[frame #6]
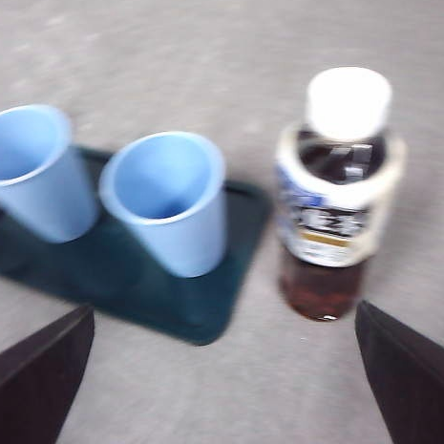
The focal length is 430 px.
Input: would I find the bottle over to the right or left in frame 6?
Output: right
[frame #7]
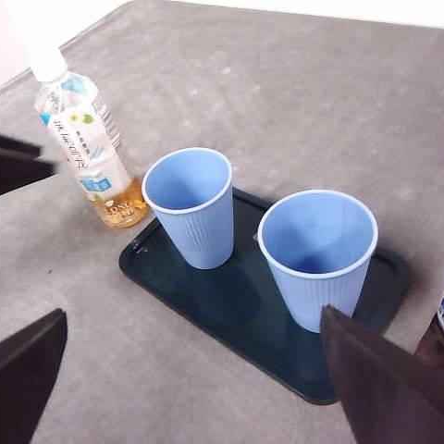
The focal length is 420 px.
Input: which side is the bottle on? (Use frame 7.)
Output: left
